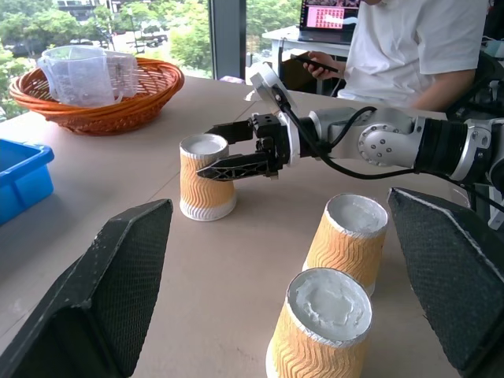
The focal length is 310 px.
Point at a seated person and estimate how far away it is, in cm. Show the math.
Position in the image: (409, 48)
Endpoints: (309, 55), (478, 55)
Span in pixels = 478 − 309 = 169 px
Physical span ≈ 47.0 cm
Depth = focal length × physical span / span in pixels = 310 × 47.0 / 169 = 86.2 cm
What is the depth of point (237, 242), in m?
0.337
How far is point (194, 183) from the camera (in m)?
0.348
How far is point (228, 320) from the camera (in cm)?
26.2
